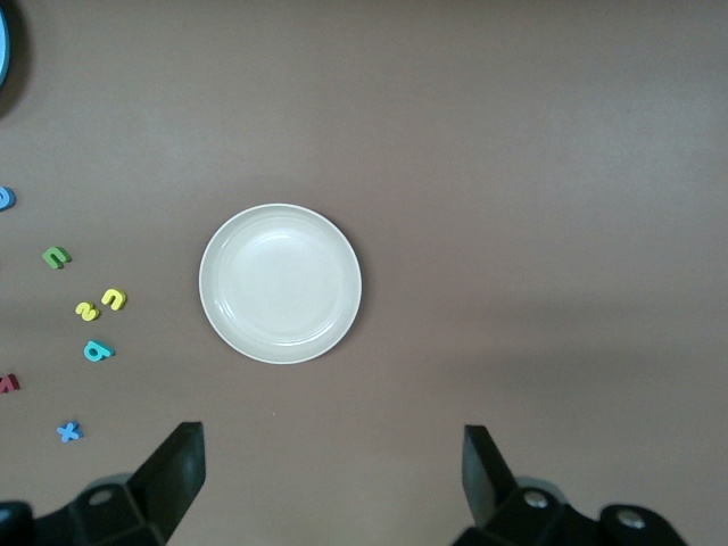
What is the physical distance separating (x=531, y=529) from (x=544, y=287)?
1.643 feet

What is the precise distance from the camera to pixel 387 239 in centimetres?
55.0

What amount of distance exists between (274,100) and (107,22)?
0.22 m

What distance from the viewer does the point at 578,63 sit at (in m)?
0.52

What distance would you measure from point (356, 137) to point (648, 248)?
15.35 inches

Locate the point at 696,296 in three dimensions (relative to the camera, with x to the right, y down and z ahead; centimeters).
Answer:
(42.0, 2.7, 55.5)

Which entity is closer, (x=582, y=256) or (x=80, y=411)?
(x=582, y=256)

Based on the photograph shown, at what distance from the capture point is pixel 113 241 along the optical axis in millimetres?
555

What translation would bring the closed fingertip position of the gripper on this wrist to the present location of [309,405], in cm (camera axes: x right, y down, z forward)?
(-6.5, 11.4, 42.1)

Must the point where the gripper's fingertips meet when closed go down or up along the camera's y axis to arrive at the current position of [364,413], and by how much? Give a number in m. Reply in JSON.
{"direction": "down", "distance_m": 0.125}

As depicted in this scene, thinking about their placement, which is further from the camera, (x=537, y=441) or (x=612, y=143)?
(x=537, y=441)

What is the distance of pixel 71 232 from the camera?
1.816ft

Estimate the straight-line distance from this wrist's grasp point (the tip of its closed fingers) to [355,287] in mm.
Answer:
378

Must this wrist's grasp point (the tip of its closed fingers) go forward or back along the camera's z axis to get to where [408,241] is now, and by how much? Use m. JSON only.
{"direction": "forward", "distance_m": 0.386}

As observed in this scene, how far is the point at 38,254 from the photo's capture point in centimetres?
55.8

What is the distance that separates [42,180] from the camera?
1.785 feet

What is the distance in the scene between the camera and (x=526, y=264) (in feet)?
1.81

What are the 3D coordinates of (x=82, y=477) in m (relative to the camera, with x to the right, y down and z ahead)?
(-0.396, 0.282, 0.607)

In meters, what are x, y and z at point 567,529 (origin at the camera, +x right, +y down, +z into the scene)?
(0.045, 0.057, 0.098)

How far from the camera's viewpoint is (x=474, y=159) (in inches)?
21.02

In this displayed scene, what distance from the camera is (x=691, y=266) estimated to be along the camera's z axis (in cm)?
55.0

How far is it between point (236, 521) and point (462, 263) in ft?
1.56

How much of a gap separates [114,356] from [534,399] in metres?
0.56

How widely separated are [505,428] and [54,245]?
2.078 ft

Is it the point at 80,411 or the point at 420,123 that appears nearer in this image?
the point at 420,123
